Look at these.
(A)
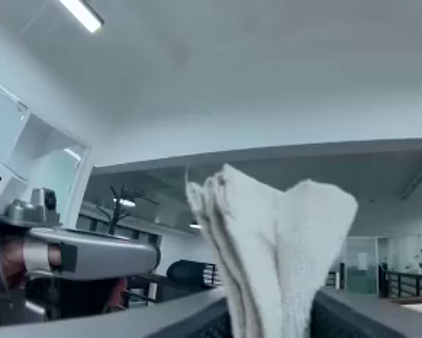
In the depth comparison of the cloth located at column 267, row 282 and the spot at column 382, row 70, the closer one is the cloth located at column 267, row 282.
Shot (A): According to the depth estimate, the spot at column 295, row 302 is 0.08 m from the camera.
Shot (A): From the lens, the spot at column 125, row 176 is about 4.04 m away.
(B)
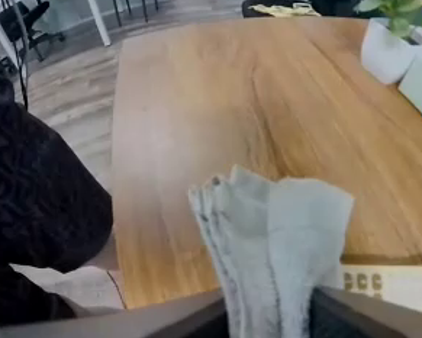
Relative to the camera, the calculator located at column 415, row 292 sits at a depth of 0.09 m.
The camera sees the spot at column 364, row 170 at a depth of 0.15 m.
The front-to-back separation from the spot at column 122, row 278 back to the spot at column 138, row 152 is 0.05 m.
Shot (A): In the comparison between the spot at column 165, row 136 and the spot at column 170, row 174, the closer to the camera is the spot at column 165, row 136.
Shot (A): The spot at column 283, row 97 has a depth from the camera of 1.79 m.
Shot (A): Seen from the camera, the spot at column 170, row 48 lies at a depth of 2.62 m.
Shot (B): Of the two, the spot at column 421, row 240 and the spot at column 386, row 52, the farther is the spot at column 386, row 52.
